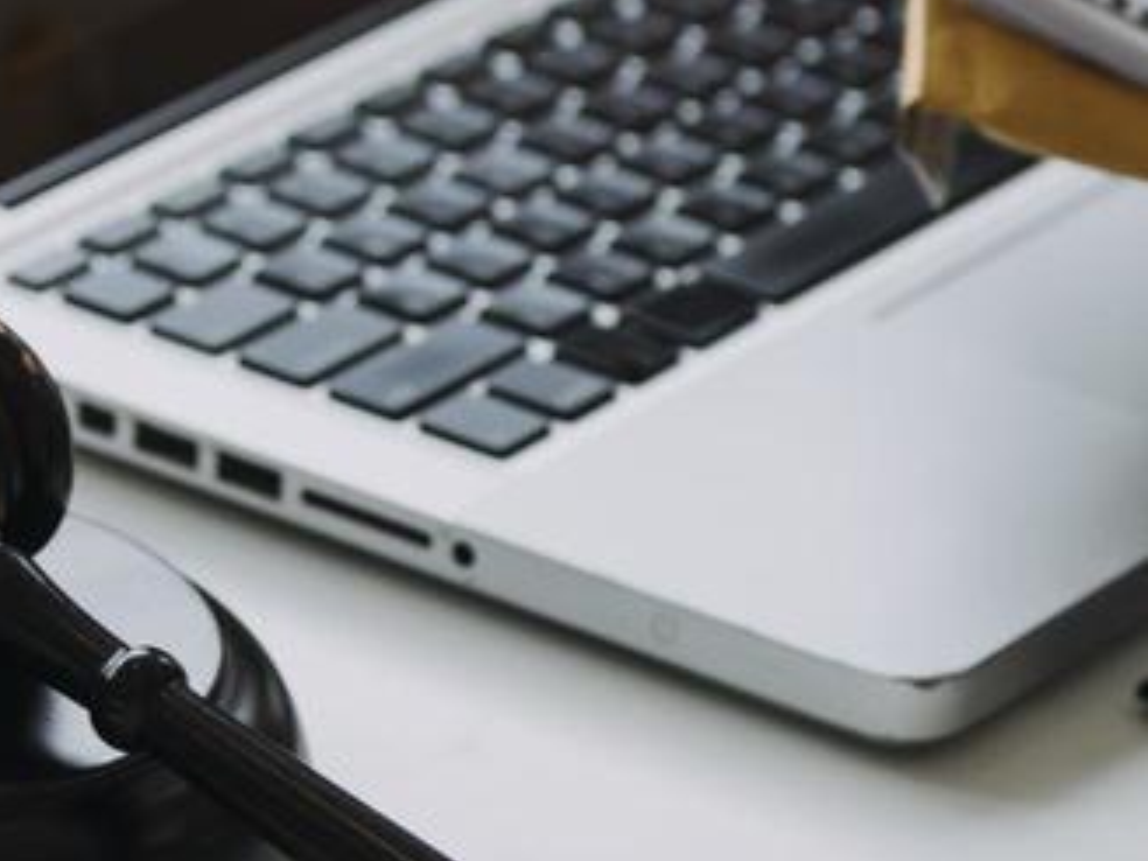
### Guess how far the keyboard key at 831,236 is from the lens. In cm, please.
114.0 cm

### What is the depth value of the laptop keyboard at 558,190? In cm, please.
115.1 cm

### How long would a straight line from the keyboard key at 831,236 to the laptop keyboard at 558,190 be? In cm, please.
4.8 cm

